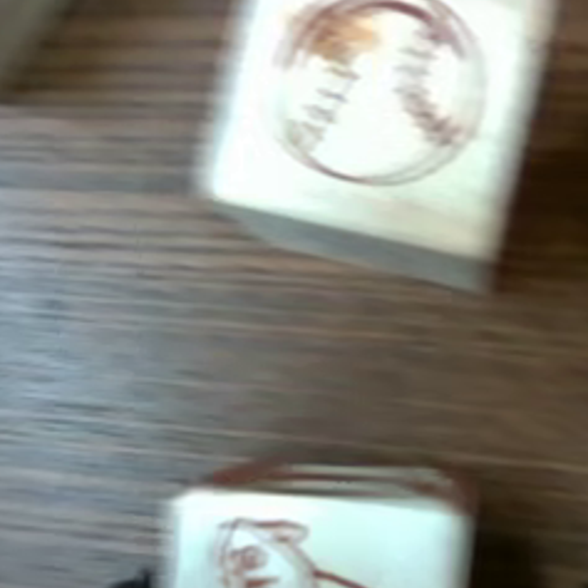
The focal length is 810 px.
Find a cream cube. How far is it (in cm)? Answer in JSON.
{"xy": [385, 68], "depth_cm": 8.2}
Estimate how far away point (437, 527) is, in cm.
7.7
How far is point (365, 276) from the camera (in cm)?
11.2
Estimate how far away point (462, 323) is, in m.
0.109
